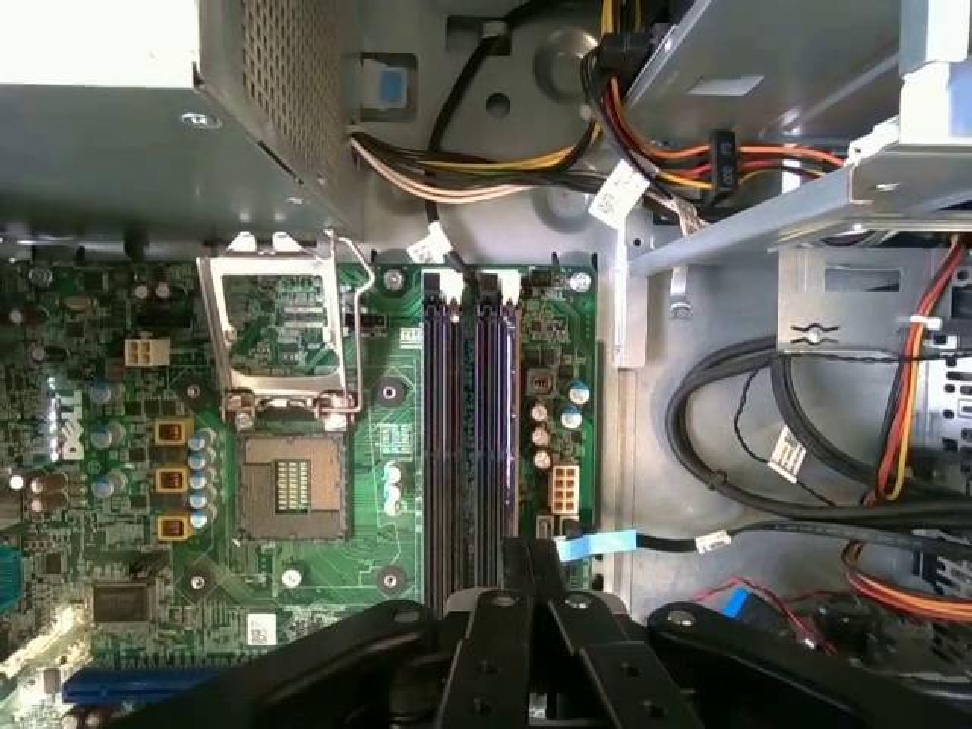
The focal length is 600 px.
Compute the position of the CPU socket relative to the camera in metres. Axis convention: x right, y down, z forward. [-0.076, 0.039, 0.231]
